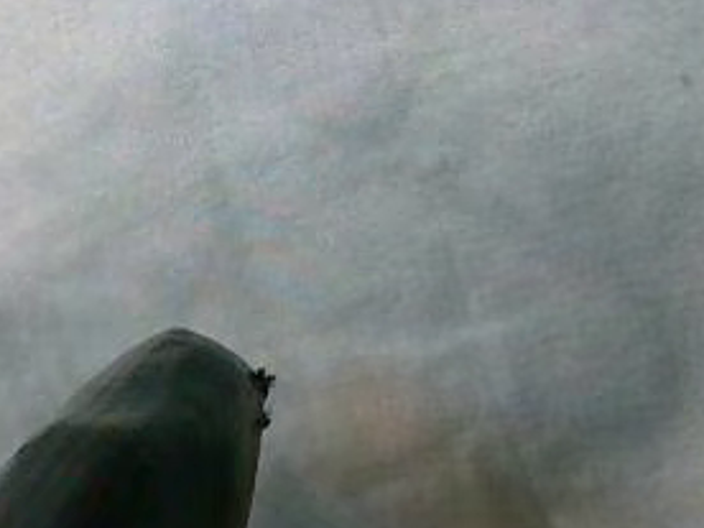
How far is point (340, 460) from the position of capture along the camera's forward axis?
0.127 meters

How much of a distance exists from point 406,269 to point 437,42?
2.4cm

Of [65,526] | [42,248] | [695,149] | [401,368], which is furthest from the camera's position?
[42,248]

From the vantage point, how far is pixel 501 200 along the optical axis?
107 mm

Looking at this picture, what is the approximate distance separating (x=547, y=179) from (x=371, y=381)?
1.28 inches

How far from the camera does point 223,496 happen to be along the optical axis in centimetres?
8.9

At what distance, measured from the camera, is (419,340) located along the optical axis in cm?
11.6

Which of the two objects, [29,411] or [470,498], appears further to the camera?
[29,411]

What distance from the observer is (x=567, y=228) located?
0.104 metres

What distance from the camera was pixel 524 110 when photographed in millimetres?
104

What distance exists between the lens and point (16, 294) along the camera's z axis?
0.145 metres

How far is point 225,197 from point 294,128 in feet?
0.041

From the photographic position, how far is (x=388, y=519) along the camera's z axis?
0.130m

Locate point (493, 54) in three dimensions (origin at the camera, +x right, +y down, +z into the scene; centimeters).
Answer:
(1.4, -2.1, 10.4)

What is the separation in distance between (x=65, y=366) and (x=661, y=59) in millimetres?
87

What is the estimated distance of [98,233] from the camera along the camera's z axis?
13.5 centimetres

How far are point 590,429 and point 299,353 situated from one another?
0.035 metres

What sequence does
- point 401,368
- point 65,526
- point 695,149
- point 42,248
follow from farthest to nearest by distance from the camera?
point 42,248 → point 401,368 → point 695,149 → point 65,526

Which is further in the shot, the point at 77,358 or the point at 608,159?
the point at 77,358

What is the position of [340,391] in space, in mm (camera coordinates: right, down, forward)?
(-1, 15, 123)

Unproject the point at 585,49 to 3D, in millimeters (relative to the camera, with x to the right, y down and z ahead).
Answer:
(22, -21, 100)

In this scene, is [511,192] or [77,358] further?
[77,358]
